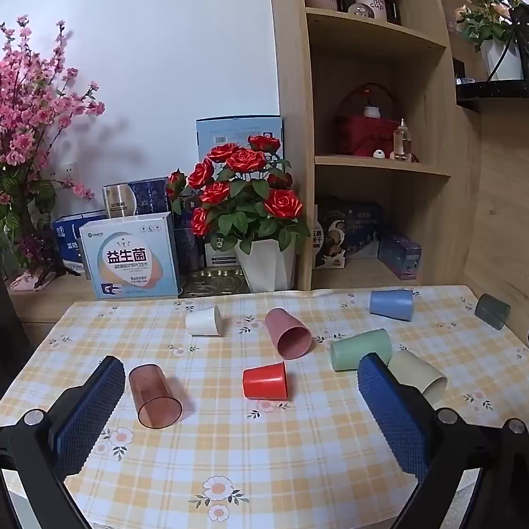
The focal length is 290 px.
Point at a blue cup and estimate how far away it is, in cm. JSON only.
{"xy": [392, 304], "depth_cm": 61.7}
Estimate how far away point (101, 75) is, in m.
0.807
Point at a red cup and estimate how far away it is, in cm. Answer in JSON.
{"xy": [265, 380], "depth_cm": 43.2}
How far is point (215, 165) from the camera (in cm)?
69.8
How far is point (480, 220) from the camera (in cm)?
63.3
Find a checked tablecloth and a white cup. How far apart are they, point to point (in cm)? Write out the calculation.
Checked tablecloth: pixel (241, 455), depth ≈ 35.9 cm
White cup: pixel (204, 321), depth ≈ 59.9 cm
Gap across the image ≈ 17.9 cm
Depth gap = 59.9 − 35.9 = 24.0 cm
Distance = √(gap across the image² + depth gap²) = √(17.9² + 24.0²) = 29.9 cm
